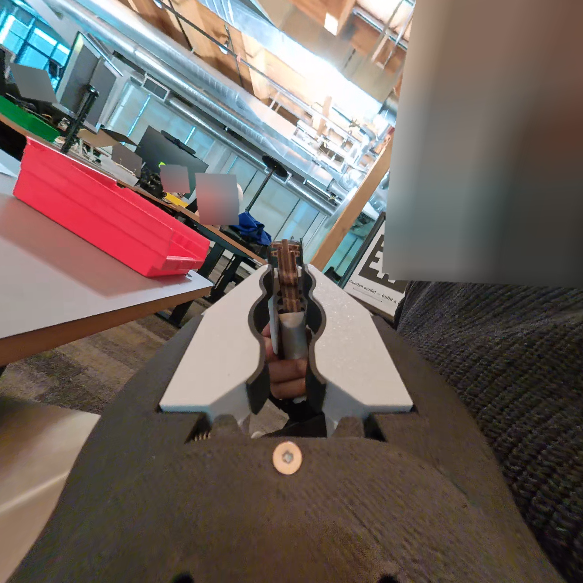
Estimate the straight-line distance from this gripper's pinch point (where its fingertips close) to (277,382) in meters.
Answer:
0.124

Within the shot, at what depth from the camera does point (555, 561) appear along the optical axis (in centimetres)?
9.7

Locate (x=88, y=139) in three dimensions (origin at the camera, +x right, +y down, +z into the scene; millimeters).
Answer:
(-1922, -1438, 2319)

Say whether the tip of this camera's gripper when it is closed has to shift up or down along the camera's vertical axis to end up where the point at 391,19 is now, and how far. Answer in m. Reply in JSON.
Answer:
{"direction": "up", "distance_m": 2.475}

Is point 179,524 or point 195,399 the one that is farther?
point 195,399

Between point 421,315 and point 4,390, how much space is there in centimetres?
132.7

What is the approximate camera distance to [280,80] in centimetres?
416.5

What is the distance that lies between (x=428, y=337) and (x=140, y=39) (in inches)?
263.65

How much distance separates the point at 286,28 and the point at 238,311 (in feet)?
10.344

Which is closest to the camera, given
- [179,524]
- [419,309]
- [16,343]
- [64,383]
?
[179,524]

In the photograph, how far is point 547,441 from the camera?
0.114 m

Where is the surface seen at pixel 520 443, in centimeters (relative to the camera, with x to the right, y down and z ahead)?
(11.3, 7.5, 12.1)

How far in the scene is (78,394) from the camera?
98.2cm

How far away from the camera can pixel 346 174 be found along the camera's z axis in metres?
4.243

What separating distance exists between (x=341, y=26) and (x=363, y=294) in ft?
10.339

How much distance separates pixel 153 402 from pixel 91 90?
5.289 ft

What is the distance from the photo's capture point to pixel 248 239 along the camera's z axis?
178.4 centimetres

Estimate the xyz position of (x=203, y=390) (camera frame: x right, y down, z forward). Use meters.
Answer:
(-0.024, 0.027, 0.068)

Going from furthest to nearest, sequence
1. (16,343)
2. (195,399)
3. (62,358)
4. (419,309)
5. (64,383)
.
1. (62,358)
2. (64,383)
3. (419,309)
4. (16,343)
5. (195,399)

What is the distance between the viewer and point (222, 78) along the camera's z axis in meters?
4.278

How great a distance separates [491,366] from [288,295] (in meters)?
0.135

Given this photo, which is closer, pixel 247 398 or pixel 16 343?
pixel 247 398

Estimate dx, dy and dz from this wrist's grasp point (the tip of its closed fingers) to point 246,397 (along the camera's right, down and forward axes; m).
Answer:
(-0.013, 0.044, -0.084)

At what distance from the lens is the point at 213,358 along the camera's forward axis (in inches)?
3.02

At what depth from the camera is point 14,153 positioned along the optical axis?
1987 mm

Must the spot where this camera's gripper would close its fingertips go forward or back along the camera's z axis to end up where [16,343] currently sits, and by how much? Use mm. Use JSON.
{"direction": "forward", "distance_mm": 40}

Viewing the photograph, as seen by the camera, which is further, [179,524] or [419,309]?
[419,309]
